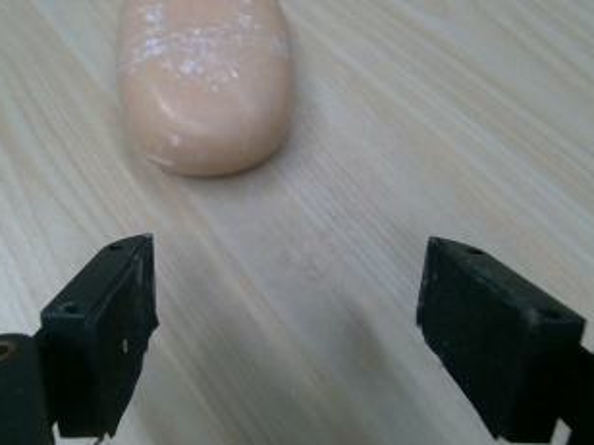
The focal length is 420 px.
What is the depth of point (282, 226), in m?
0.14
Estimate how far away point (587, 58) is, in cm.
16.5
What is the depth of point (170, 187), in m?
0.14
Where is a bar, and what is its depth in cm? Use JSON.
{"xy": [207, 81], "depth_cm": 12.5}
